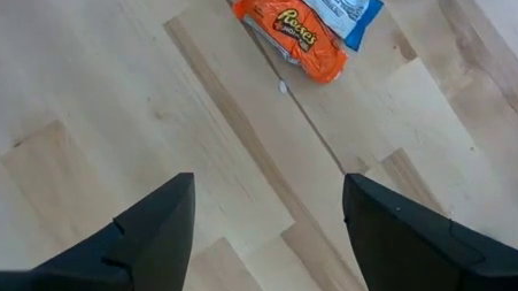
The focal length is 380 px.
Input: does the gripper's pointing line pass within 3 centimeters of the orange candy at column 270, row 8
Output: Nope
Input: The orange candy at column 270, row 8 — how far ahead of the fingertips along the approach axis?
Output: Approximately 14.3 centimeters
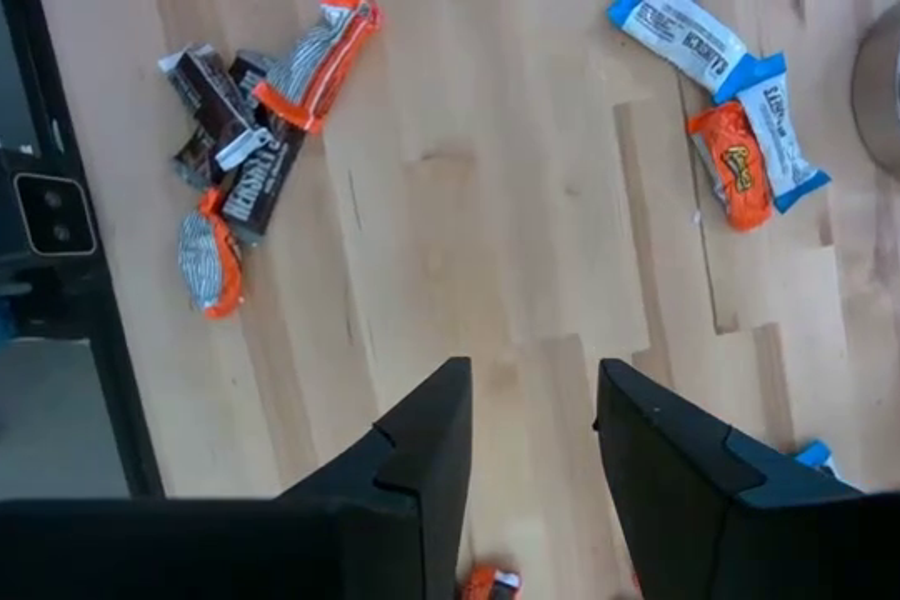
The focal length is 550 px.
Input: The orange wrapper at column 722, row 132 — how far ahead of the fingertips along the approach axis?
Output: Approximately 24.2 centimeters
